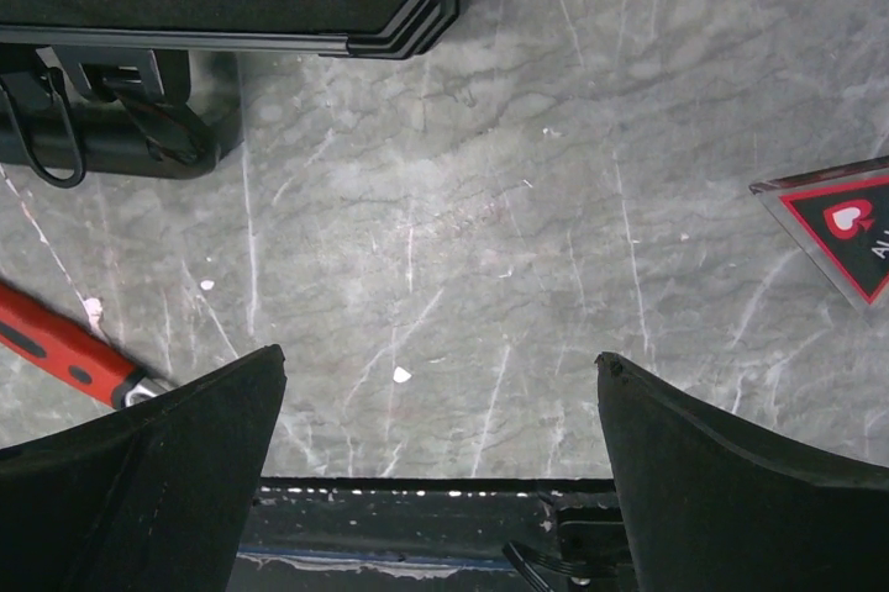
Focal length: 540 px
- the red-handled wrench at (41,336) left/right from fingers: 22 cm to the left
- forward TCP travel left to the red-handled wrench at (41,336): 9 cm
